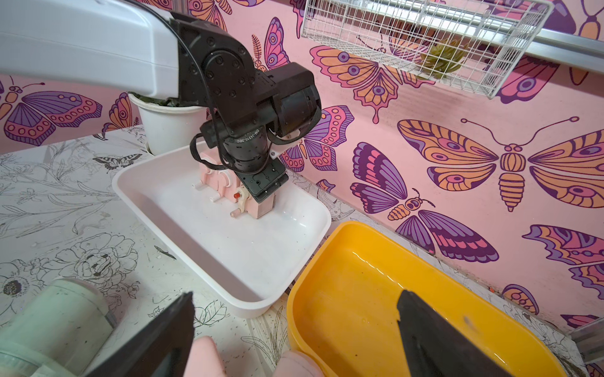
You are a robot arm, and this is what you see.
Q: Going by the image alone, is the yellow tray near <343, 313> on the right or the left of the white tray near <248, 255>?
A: right
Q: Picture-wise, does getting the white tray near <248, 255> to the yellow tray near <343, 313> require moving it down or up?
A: down
